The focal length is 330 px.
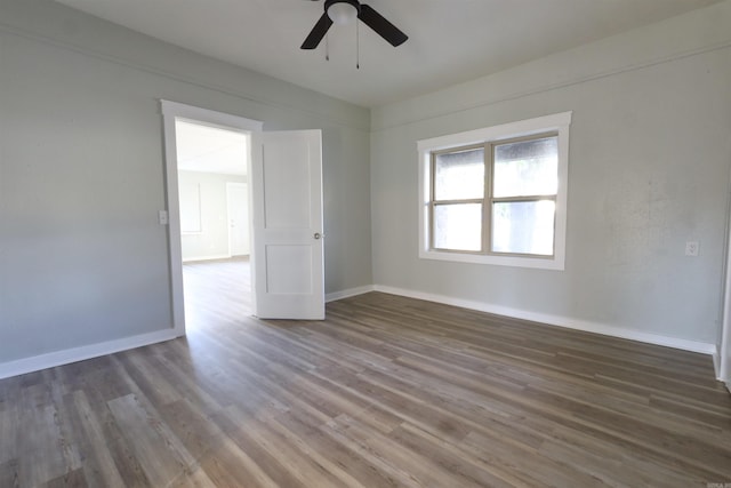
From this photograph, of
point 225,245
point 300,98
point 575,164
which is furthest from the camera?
point 225,245

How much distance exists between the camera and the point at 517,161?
12.4ft

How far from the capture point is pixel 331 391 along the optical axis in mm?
2201

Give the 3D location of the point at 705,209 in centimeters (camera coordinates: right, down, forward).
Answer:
(278, -28, 269)

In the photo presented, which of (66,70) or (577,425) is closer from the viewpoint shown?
(577,425)

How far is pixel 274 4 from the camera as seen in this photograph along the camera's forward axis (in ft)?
8.21

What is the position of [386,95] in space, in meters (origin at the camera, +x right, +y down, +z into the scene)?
(0.29, -2.01, 4.44)

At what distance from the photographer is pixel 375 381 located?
7.64 feet

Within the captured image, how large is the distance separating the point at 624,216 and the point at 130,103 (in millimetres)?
4560

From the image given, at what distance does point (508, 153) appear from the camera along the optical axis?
382cm

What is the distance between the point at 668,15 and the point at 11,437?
533 cm

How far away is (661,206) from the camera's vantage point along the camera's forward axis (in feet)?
9.40

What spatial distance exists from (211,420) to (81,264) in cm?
185

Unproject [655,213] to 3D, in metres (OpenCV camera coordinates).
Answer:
(2.55, -0.27, 2.90)

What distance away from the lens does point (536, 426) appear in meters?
1.80

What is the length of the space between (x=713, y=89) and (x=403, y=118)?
10.0 ft

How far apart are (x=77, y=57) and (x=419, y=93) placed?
3.51 m

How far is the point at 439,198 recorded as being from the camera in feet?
14.8

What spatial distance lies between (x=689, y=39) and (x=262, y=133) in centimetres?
393

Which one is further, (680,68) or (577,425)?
(680,68)

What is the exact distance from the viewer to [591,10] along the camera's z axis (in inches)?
103

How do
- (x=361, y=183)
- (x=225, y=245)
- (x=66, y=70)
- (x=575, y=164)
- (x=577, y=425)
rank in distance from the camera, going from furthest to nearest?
1. (x=225, y=245)
2. (x=361, y=183)
3. (x=575, y=164)
4. (x=66, y=70)
5. (x=577, y=425)
